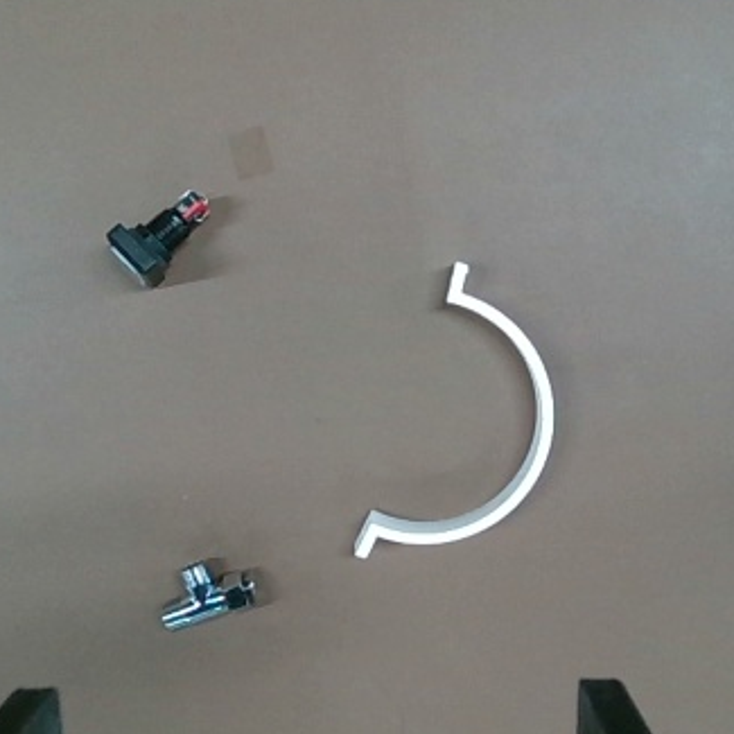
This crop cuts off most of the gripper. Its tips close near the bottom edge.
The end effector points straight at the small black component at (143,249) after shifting 130 mm left and 104 mm up.
